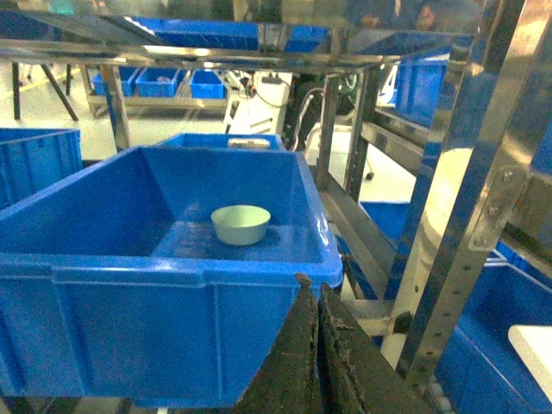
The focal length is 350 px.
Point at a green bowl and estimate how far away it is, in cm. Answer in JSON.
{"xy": [236, 233], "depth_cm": 65.3}
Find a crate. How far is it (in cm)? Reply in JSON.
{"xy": [125, 299], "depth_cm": 29.6}
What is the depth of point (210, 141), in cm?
110.9
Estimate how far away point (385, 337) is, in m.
0.538
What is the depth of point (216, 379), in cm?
34.0
